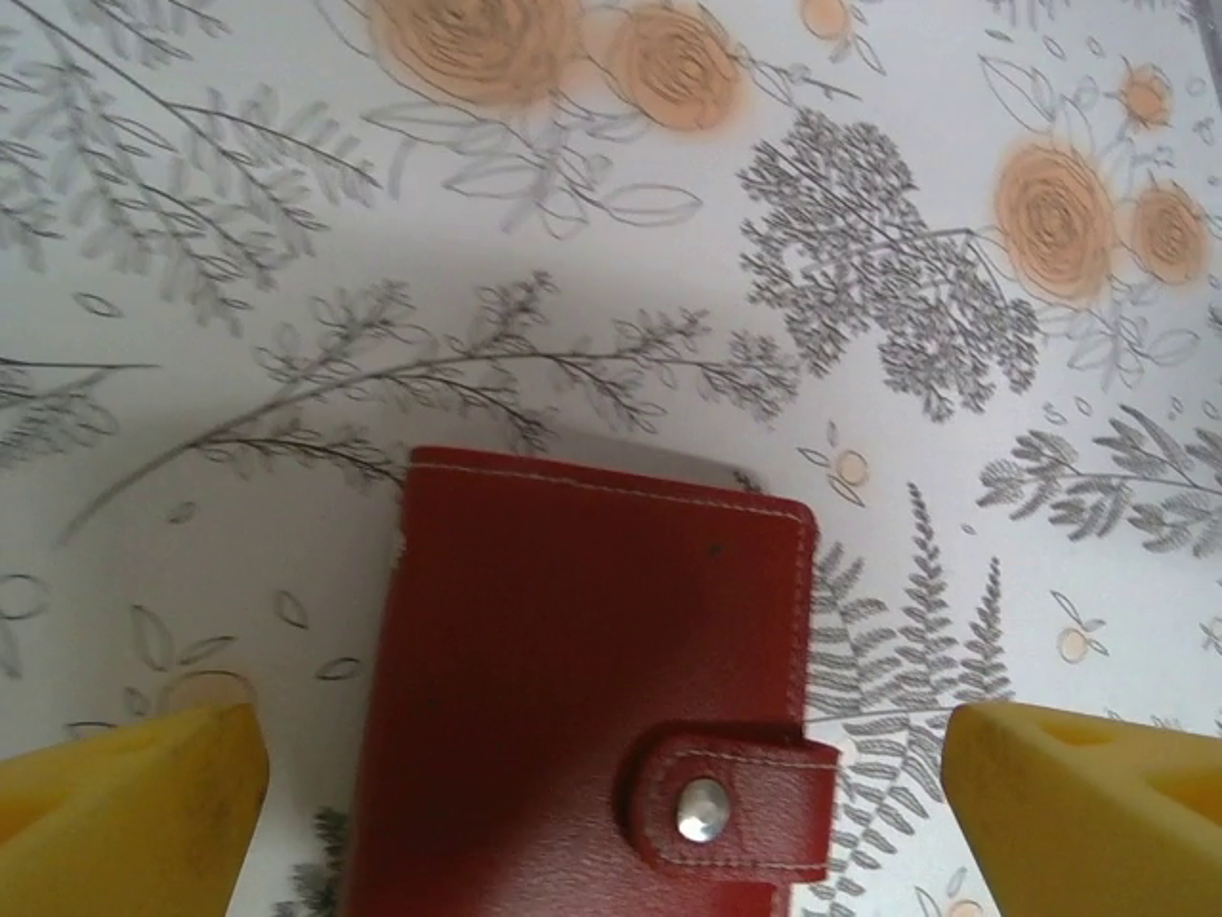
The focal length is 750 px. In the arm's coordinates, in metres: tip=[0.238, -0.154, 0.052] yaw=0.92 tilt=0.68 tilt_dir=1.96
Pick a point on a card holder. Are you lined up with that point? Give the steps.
Card holder: pixel (590, 688)
Where the gripper would land if lowered straight down: (575, 700)
Error right in the picture ~ 0.002 m
Error up in the picture ~ 0.002 m
Picture right, in the arm's axes = (cos(yaw), sin(yaw)) = (cos(0.92), sin(0.92)) = (0.606, 0.796)
Picture up, in the arm's axes = (-sin(yaw), cos(yaw)) = (-0.796, 0.606)
Move = error right * picture right + error up * picture up = 0.002 * (0.606, 0.796) + 0.002 * (-0.796, 0.606) = (0.000, 0.003) m
New position = tip + move = (0.238, -0.154) + (0.000, 0.003) = (0.238, -0.151) m
Distance to move = sqrt(0.000**2 + 0.003**2) = 0.003 m
Lined up (within 0.02 m)? 0.003 < 0.02, so yes
